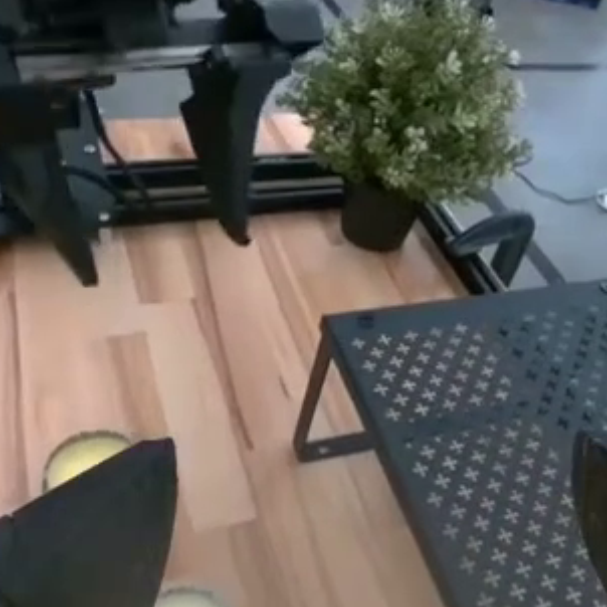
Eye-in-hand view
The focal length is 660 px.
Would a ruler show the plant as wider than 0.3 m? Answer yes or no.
No
